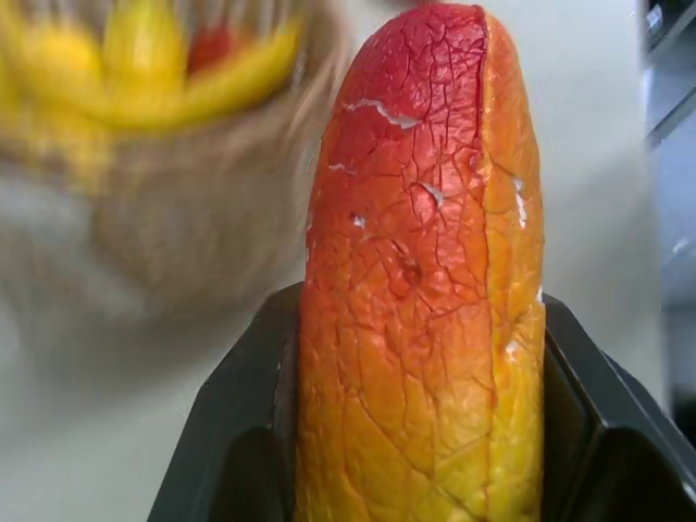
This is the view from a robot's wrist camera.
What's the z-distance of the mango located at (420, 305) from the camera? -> 5.9 cm
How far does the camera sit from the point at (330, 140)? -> 7.3 cm
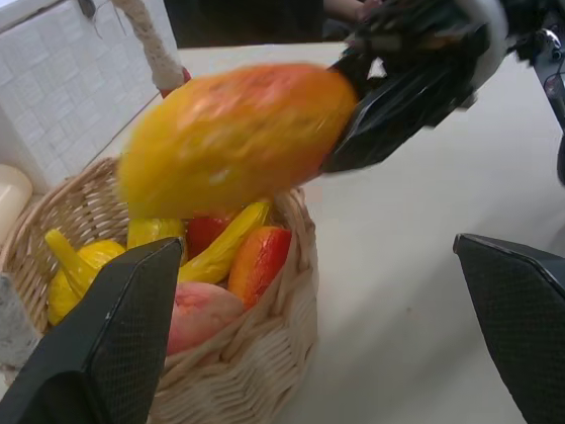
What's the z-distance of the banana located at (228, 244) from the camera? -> 26.6 cm
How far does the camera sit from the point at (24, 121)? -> 43.8 cm
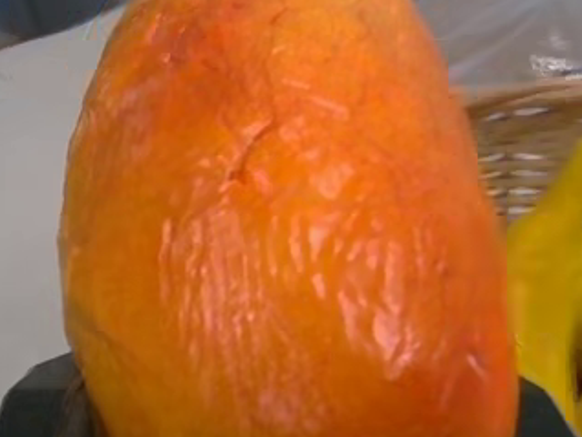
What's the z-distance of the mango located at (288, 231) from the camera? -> 6.4 cm
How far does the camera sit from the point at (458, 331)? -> 6.4 cm
